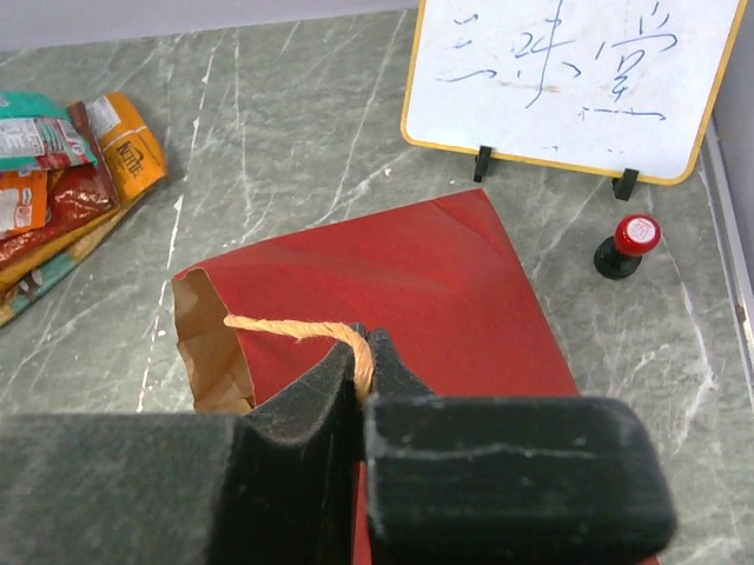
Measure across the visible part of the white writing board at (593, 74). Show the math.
Real size ≈ 30.0 cm
Opposite edges: (413, 46), (716, 94)
Size in pixels = √((716 − 413)² + (94 − 46)²) = 307 px
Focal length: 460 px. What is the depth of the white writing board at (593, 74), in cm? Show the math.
Distance = focal length × real size ÷ size in pixels = 460 × 30.0 ÷ 307 = 45.0 cm
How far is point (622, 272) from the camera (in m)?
0.450
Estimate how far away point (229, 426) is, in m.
0.035
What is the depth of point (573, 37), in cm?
45.5
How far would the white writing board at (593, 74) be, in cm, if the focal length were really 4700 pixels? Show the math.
Distance = focal length × real size ÷ size in pixels = 4700 × 30.0 ÷ 307 = 459.3 cm
